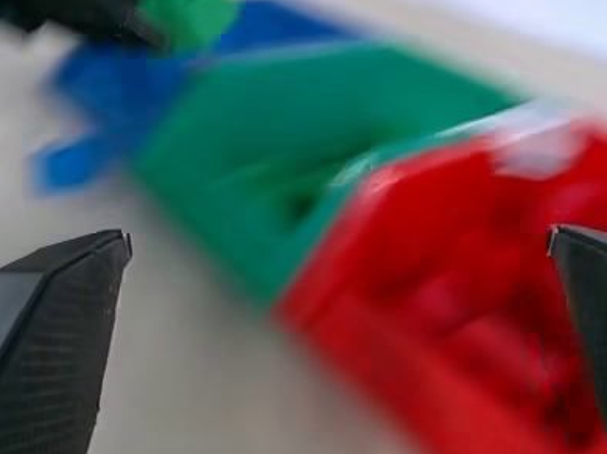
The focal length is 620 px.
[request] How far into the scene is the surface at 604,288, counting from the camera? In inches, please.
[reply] Somewhere near 3.4in.
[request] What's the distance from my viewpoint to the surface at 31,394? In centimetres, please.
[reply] 6.8cm, roughly.
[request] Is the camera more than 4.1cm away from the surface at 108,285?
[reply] yes
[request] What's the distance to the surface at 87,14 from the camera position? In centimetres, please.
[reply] Estimated at 26.1cm.
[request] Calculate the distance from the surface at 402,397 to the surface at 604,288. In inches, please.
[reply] Best guess: 5.4in.
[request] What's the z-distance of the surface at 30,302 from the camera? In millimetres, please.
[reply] 70mm from the camera.
